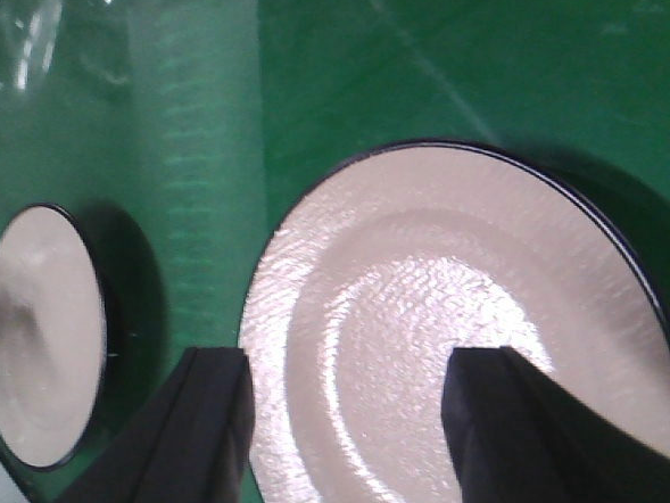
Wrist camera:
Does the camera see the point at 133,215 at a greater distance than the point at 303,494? Yes.
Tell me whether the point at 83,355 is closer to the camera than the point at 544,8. No.
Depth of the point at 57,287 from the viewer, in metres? 0.493 meters.
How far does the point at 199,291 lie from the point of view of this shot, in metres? 0.408 meters.
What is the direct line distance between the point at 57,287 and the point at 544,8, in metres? 0.433 meters.
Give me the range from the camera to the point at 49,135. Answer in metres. 0.566 meters.
